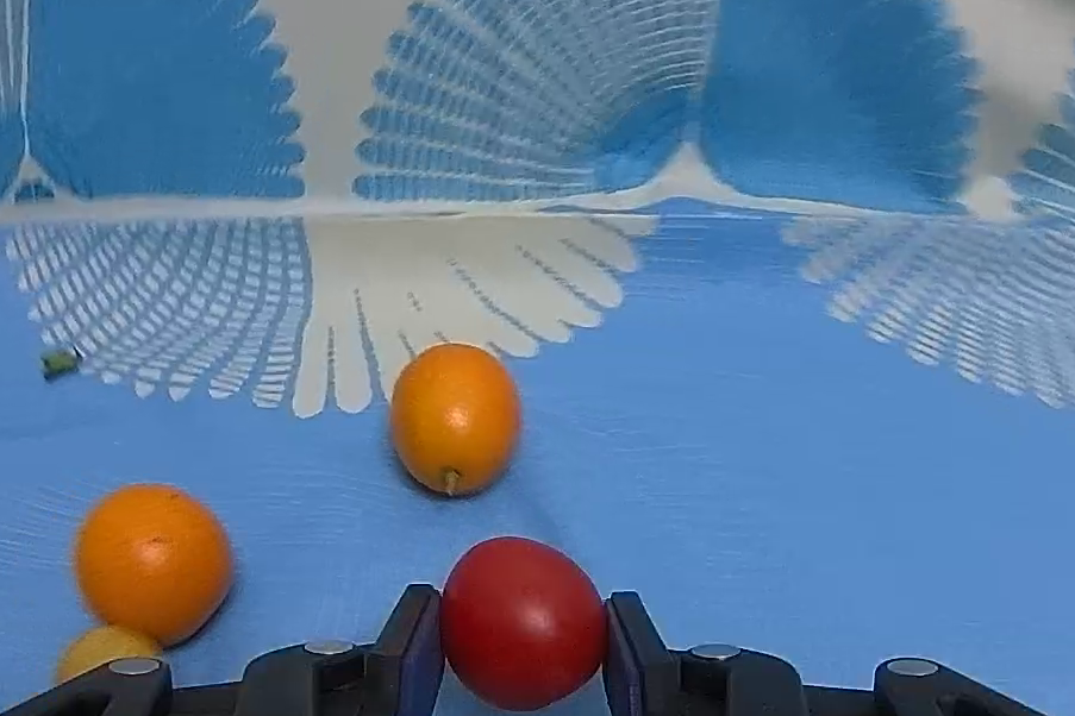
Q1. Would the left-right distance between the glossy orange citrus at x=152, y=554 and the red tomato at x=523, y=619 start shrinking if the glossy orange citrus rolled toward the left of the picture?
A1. No.

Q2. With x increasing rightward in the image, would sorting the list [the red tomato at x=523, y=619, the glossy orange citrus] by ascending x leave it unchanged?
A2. No.

